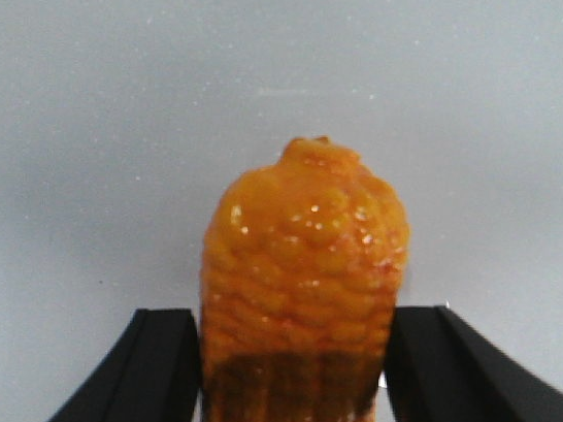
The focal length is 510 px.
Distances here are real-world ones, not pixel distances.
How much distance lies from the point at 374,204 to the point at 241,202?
26 mm

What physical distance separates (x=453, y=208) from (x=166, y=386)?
8.9 cm

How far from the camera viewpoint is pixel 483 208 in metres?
0.137

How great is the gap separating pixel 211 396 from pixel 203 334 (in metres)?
0.013

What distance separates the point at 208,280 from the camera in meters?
0.103

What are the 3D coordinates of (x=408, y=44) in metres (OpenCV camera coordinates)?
(0.033, -0.043, 0.131)

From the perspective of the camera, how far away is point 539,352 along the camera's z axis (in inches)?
5.64

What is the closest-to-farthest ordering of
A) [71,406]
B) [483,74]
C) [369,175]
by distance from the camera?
[71,406], [369,175], [483,74]

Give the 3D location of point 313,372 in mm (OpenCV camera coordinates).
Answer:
(6, 32, 100)

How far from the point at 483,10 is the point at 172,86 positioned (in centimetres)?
8.2

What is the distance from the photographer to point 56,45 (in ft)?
0.450

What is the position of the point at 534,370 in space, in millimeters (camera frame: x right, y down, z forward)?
(72, 45, 144)

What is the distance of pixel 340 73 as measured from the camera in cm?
13.3

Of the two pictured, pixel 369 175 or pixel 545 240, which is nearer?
pixel 369 175

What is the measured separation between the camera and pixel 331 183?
0.098 meters

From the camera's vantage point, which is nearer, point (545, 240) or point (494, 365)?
point (494, 365)

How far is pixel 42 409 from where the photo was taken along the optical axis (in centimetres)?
15.7

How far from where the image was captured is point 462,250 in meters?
0.140

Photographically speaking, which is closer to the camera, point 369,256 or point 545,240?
point 369,256

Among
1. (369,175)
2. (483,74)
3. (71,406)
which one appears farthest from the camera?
(483,74)

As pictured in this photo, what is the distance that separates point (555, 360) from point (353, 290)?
3.26 inches

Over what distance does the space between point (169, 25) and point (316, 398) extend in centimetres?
9.9

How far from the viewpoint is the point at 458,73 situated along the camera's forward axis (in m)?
0.132
